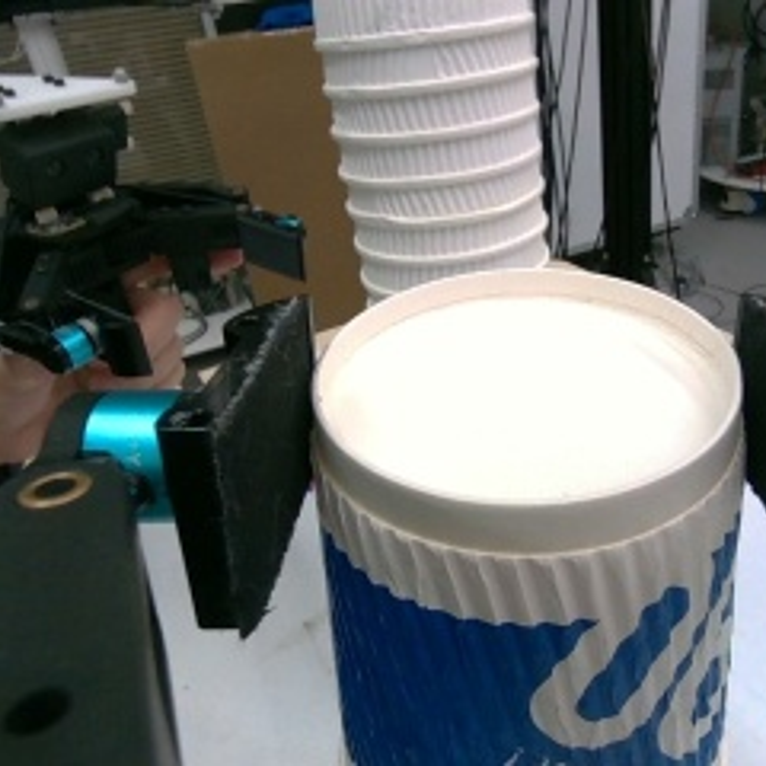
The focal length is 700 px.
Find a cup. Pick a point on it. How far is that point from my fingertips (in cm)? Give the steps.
Where the fingertips would meet: at (524, 422), depth ≈ 11.2 cm
Cup: at (528, 390), depth ≈ 9.4 cm
Ahead = object depth - fingertip depth = 9.4 - 11.2 = -1.8 cm
Right of the fingertips ≈ -0.1 cm
Down from the fingertips ≈ -0.5 cm
Total distance = √(ahead² + right² + down²) = √((-1.8)² + (-0.1)² + (-0.5)²) = 1.9 cm
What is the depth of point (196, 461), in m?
0.07
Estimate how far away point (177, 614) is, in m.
0.39
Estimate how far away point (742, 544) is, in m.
0.39
